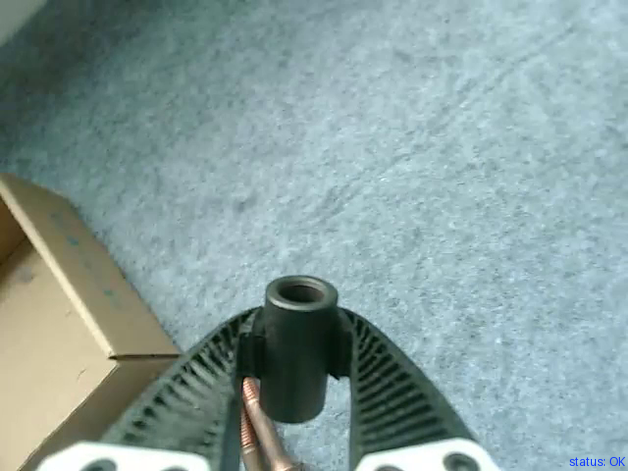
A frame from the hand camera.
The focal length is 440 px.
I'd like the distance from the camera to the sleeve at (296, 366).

Around 113 mm.

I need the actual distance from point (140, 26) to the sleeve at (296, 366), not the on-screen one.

~303 mm

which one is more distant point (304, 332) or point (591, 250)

Point (591, 250), by depth.

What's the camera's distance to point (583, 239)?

About 203 mm.

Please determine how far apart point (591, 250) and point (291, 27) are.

213 mm or so.

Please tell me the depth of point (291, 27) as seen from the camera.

I'd estimate 279 mm.

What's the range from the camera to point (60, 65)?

It's 336 mm away.

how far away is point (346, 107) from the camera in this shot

The depth is 254 mm.

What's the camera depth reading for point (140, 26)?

Around 319 mm.

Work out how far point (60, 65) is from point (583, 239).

Around 369 mm.

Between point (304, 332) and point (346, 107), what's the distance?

Around 176 mm, point to point.

